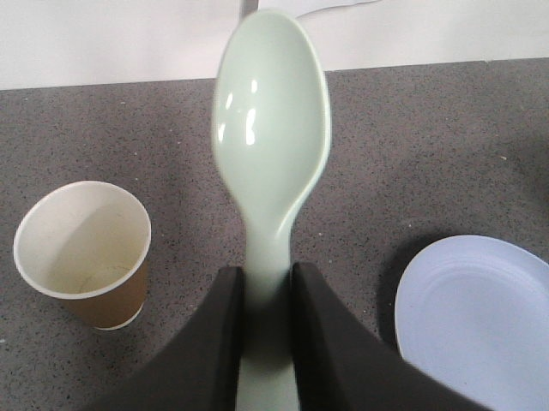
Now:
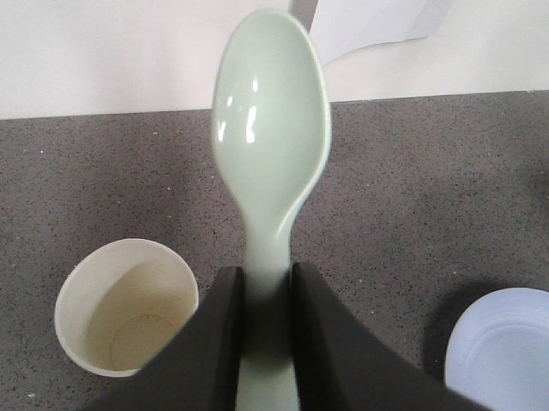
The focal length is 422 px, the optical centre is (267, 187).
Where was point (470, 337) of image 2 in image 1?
[420, 280]
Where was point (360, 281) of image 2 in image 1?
[320, 234]
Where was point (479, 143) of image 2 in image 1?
[438, 109]
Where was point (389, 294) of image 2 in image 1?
[347, 245]
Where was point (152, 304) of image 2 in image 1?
[117, 255]
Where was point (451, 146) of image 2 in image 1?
[410, 112]
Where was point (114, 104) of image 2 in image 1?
[81, 75]
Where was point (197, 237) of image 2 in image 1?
[163, 197]
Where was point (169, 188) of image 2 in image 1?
[136, 153]
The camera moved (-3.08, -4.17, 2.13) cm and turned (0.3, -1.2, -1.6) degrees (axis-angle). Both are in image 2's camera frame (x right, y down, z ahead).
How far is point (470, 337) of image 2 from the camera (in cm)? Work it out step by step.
Same point in image 1: (420, 280)
Lens distortion: small
With the camera's turn undone = (420, 280) rotated by (-0.3, 1.2, 1.6) degrees = (428, 287)
Shift in y = 287 - 337 = -50 px
Pixels from centre = 287 - 187 = 100 px
Depth = (focal length · move down - pixels from centre · move ahead) / shift = (422 · (-4.17) - 100 · 2.13) / (-50) = (-1759.74 - 213) / (-50) = -1972.74 / (-50) = 39.5 cm
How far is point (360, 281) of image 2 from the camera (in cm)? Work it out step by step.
Same point in image 1: (320, 234)
Lens distortion: small
With the camera's turn undone = (320, 234) rotated by (-0.3, 1.2, 1.6) degrees = (328, 238)
Shift in y = 238 - 281 = -43 px
Pixels from centre = 238 - 187 = 51 px
Depth = (focal length · move down - pixels from centre · move ahead) / shift = (422 · (-4.17) - 51 · 2.13) / (-43) = (-1759.74 - 108.63) / (-43) = -1868.37 / (-43) = 43.5 cm
